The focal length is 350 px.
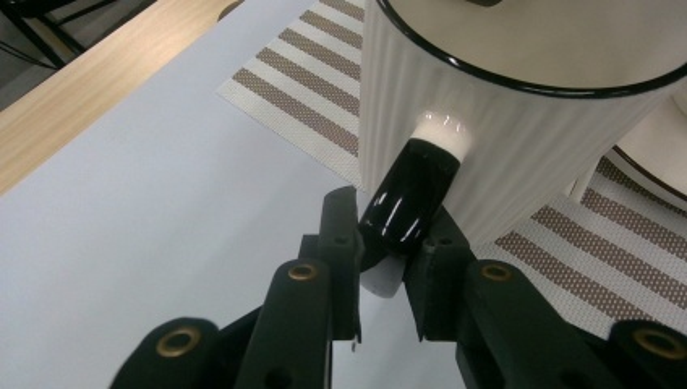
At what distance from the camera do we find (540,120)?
0.065m

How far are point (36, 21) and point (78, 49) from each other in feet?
0.601

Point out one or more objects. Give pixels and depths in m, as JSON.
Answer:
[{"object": "ribbed wall", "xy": [519, 138], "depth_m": 0.070}]

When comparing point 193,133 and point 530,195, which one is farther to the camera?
point 193,133

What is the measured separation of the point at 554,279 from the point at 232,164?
0.587 feet

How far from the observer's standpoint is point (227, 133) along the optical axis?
0.705 ft

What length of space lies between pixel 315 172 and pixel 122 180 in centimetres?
11.5

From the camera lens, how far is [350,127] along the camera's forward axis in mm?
209

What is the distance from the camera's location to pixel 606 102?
0.071 meters

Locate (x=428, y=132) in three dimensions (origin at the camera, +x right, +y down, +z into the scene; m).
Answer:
(0.018, -0.013, 0.073)

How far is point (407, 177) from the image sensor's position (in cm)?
7.0

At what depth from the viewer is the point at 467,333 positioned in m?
0.070

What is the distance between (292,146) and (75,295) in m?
0.137

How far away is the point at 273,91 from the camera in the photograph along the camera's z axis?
0.226 m

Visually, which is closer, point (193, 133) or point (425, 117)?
point (425, 117)

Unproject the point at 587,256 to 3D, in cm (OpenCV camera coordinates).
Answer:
(11.7, 3.0, 16.8)

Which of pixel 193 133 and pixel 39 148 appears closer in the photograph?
pixel 193 133

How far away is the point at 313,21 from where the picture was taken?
250mm
